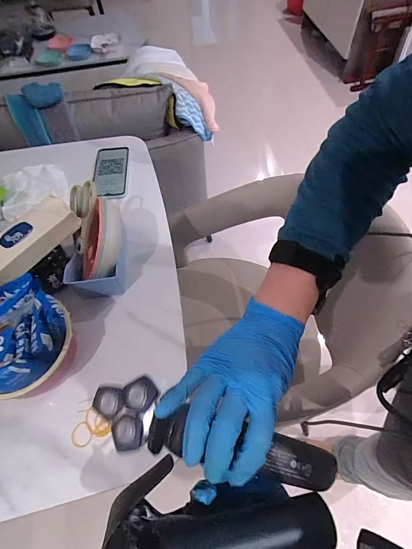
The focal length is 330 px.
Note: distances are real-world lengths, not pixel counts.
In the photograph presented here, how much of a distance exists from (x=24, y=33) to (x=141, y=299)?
185.5 centimetres

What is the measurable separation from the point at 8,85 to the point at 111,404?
5.823ft

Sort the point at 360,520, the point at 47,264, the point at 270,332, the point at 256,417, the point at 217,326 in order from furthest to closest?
1. the point at 360,520
2. the point at 217,326
3. the point at 47,264
4. the point at 270,332
5. the point at 256,417

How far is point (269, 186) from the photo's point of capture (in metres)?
0.716

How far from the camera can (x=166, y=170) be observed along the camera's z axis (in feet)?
3.574

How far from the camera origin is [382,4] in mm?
1793

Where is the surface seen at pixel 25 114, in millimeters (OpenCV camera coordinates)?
(-480, -426, 867)

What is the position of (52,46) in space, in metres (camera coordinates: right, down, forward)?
(-0.717, -1.065, 1.525)

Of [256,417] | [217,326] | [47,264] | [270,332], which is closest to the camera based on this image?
[256,417]

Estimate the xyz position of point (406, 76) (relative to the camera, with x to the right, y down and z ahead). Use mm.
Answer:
(153, -151, 249)

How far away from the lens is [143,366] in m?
0.504

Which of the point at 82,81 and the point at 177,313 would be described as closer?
the point at 177,313

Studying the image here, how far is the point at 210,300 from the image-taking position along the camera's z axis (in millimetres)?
881

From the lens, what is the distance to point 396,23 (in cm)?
156.8

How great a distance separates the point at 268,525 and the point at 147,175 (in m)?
0.646

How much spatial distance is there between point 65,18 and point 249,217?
5.731 feet

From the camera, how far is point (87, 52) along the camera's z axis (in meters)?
1.537

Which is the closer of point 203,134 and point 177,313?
point 177,313

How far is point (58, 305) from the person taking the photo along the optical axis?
0.457 m

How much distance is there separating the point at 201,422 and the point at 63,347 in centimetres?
28.2

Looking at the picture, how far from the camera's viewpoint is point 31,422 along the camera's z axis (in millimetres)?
472

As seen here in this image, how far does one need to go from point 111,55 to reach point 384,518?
2.038 metres

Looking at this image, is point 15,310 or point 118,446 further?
point 15,310
